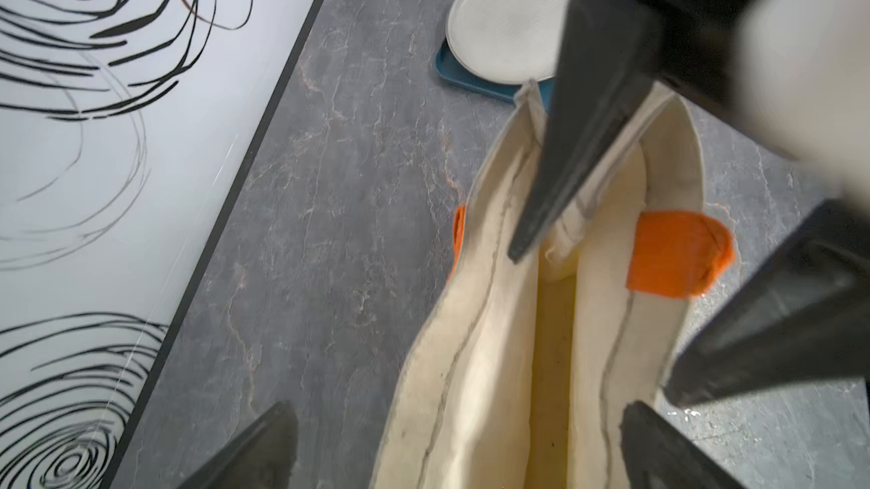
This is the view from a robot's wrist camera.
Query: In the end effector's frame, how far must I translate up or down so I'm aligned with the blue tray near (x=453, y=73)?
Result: Up by 4.9 centimeters.
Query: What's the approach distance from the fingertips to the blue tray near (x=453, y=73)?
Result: 43.9 centimeters.
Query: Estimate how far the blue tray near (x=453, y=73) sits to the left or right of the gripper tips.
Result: Left by 1.2 centimeters.
